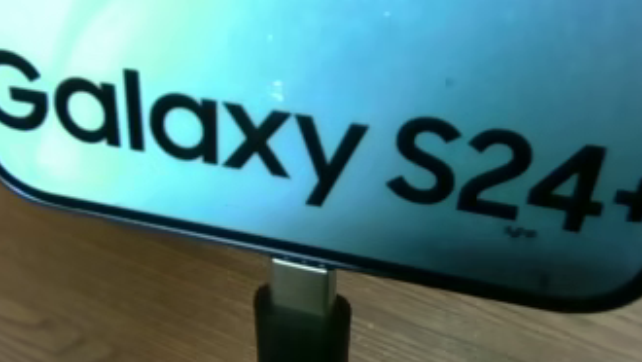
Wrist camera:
- distance camera to the surface at column 109, row 335: 17.9 inches
- camera depth of the surface at column 203, row 236: 2.7 inches
- the surface at column 283, row 302 distance to camera: 3.3 inches
- depth reading for the surface at column 90, row 250: 18.8 inches
- measured depth of the surface at column 185, row 345: 17.1 inches
- point-to-point distance the surface at column 607, row 281–the surface at column 283, row 302: 1.6 inches
